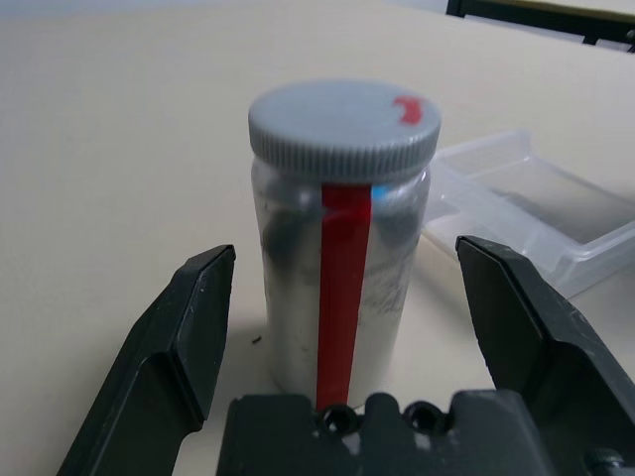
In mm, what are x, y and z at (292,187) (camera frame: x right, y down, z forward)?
(-7, -13, 100)

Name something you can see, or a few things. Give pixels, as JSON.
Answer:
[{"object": "bottle", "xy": [342, 239]}, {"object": "cap", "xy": [342, 123]}]

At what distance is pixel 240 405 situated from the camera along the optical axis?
2.51 inches

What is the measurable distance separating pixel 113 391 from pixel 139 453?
0.51 inches

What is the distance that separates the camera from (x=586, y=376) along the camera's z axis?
0.073 metres

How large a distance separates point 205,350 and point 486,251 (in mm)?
79

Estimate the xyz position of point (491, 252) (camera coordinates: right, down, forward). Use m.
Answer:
(0.046, 0.004, 0.106)

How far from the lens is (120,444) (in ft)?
0.217

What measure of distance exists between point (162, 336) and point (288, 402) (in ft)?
0.109

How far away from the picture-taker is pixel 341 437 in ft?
0.190

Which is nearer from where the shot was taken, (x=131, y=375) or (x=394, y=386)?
(x=131, y=375)

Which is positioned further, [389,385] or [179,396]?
[389,385]

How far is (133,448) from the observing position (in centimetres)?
7.0

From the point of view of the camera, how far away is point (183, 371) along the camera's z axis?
8.1 cm

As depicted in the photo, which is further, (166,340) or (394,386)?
(394,386)

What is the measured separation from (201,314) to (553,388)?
0.080m

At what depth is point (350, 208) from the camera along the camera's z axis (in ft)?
0.322

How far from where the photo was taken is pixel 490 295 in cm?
10.3
